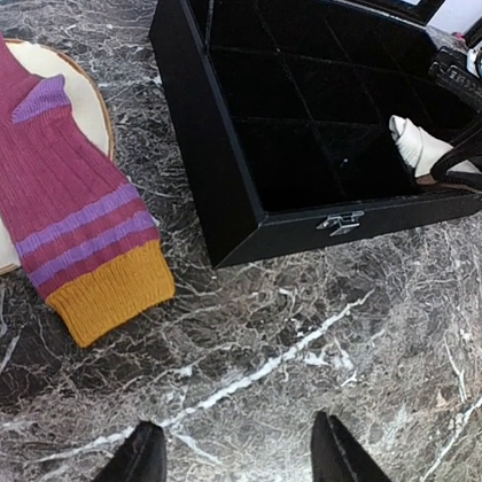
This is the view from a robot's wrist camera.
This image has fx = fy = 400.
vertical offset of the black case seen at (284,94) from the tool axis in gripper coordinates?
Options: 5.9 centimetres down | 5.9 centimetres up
5.9 centimetres up
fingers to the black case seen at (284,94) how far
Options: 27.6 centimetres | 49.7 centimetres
27.6 centimetres
